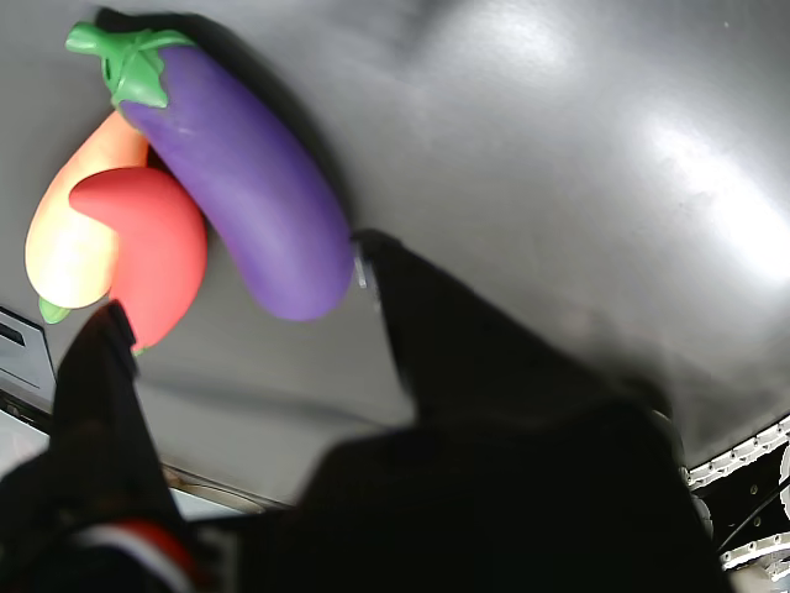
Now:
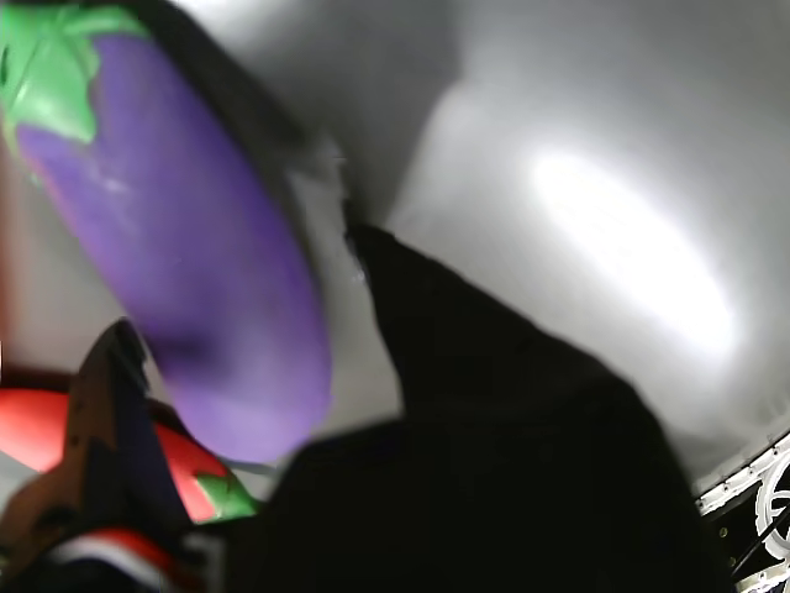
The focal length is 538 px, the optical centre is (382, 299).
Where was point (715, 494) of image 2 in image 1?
[746, 447]
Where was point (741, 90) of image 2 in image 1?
[680, 39]
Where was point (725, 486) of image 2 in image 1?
[755, 440]
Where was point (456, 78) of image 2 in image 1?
[435, 35]
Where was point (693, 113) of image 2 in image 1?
[633, 57]
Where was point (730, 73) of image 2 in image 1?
[665, 24]
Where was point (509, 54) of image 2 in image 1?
[471, 18]
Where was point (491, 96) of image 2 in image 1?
[462, 47]
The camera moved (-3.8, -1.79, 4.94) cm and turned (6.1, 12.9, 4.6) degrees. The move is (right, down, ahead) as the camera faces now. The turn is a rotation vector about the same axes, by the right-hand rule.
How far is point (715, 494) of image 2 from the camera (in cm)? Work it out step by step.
Same point in image 1: (746, 447)
Lens distortion: too large to triangulate
Estimated depth ≈ 32.7 cm
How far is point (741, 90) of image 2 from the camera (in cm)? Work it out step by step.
Same point in image 1: (680, 39)
Lens distortion: too large to triangulate
Estimated depth ≈ 10.0 cm
